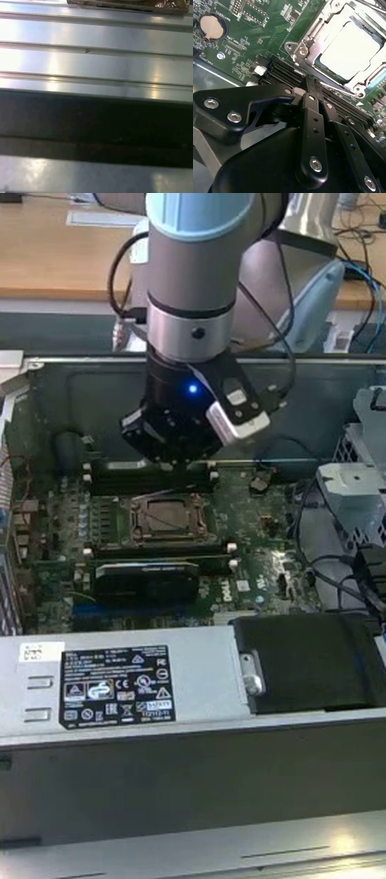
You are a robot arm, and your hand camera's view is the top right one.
> From this vantage point, how far off is the green motherboard at x=252, y=36 in cm? Digits only.
14.9
> does the pale silvery-white square cpu at x=352, y=48 sit closer to the lens than the surface at x=283, y=167 does
Return a boolean.
False
> Which has the larger distance to the camera, the surface at x=297, y=134 or the surface at x=244, y=16?
surface at x=244, y=16
> Camera distance of the surface at x=341, y=42 in cm? Digits only.
13.6
> How far would I have to move to get from the green motherboard at x=252, y=36 to the pale silvery-white square cpu at x=352, y=48 in a straight line in cm? Digits only.
9.2
